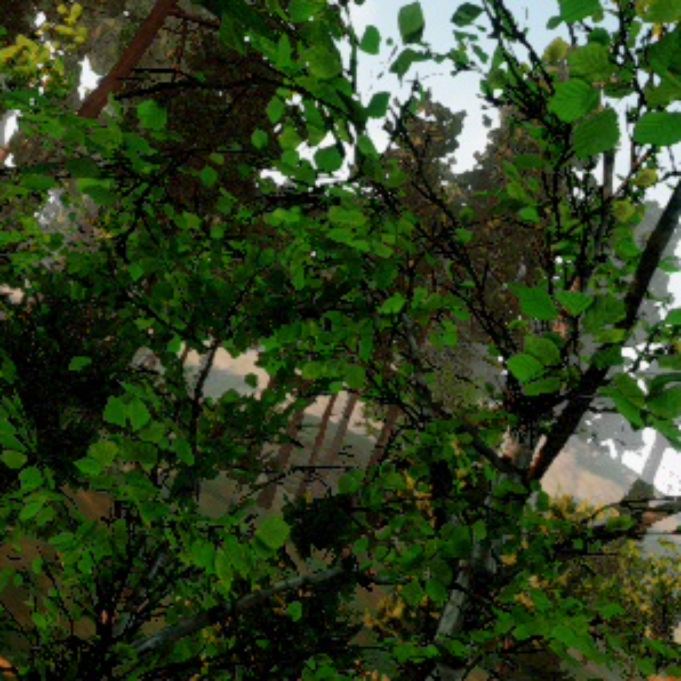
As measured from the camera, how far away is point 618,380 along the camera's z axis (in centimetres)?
637

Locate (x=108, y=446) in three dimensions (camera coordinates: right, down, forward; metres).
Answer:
(-0.97, 0.43, 3.04)

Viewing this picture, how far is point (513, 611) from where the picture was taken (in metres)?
5.56

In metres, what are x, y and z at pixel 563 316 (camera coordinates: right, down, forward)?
(2.24, -0.31, 7.92)

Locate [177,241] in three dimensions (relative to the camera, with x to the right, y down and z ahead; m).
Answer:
(-1.23, -0.75, 5.27)

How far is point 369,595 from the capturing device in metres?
48.6

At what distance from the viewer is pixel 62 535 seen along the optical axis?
4.00m

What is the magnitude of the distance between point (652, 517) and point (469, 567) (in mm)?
1869

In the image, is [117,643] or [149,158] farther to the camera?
[117,643]

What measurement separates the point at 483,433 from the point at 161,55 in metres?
77.6

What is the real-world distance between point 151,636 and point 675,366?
3705mm

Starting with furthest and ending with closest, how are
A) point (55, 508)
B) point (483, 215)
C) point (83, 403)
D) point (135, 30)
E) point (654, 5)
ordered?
1. point (483, 215)
2. point (135, 30)
3. point (55, 508)
4. point (83, 403)
5. point (654, 5)

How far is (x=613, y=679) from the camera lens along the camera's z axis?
72.7 meters

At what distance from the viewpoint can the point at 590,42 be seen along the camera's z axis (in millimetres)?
4901

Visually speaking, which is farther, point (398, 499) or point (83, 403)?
point (83, 403)

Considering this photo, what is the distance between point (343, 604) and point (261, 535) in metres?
36.4

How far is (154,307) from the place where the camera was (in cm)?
505

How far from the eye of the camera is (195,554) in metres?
3.02

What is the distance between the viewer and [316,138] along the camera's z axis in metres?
5.52

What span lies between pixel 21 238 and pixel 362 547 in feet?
36.9

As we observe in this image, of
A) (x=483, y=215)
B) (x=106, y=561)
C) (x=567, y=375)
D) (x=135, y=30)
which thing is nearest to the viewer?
(x=567, y=375)

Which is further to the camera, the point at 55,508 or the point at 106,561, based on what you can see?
the point at 55,508

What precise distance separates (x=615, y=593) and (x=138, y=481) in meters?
35.0
